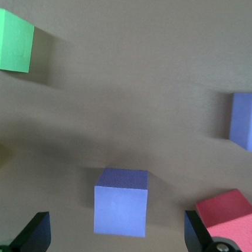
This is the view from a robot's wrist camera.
Estimate how far from the lens the purple block at (121, 201) is.
Answer:
251 mm
Determine the distance from the purple block at (121, 201) to the spot at (77, 11).
Answer:
232 mm
Is the spot at (187, 29) nearer to the camera than the spot at (179, 247), or the other way round?
Answer:
the spot at (187, 29)
Looking at this photo, what's the depth of the spot at (94, 53)?
Answer:
289 mm
Depth of the spot at (23, 12) from the viewer?
Answer:
292 mm
